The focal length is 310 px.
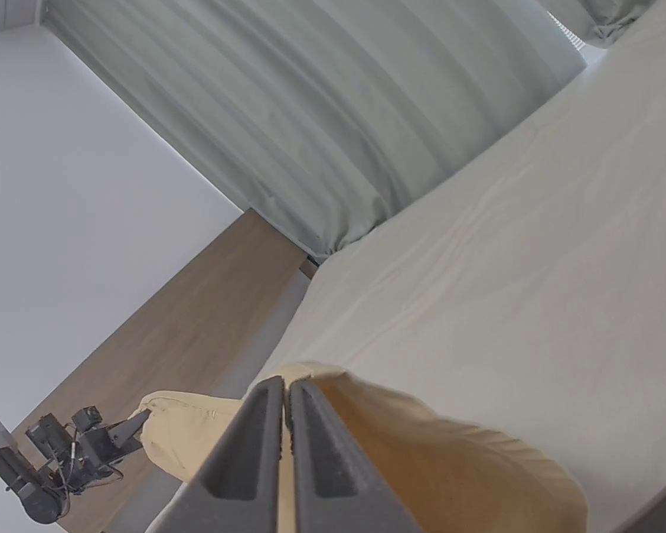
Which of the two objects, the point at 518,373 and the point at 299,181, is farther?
the point at 299,181

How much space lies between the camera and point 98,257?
98.8cm

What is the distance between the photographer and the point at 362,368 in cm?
67.2

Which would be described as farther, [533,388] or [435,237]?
[435,237]

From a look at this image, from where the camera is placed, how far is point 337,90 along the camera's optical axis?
1.022 meters

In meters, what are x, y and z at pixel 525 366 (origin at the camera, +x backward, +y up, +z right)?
(-0.377, -0.137, 0.255)

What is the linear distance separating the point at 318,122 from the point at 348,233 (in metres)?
0.537

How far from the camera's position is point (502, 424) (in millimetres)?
344

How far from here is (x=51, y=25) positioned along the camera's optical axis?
107.2 centimetres

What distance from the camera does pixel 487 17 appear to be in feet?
2.379

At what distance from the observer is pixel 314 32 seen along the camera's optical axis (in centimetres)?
90.5

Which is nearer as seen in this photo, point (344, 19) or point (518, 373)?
point (518, 373)

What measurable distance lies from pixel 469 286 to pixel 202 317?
3.111ft

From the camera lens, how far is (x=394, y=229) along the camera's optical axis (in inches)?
45.72

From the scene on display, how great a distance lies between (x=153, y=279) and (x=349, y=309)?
30.92 inches

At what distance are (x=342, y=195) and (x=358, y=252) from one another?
0.867 feet

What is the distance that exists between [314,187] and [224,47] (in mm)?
724

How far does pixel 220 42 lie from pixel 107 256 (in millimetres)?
1000

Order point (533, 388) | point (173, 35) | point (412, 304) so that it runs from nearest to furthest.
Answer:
point (533, 388)
point (412, 304)
point (173, 35)

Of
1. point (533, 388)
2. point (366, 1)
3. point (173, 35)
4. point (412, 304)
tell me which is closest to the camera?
point (533, 388)

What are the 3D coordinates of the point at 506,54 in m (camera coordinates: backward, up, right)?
(-0.787, 0.646, 0.590)

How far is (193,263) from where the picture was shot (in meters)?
1.197

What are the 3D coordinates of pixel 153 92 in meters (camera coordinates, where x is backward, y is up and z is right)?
(-1.217, 0.866, -0.895)
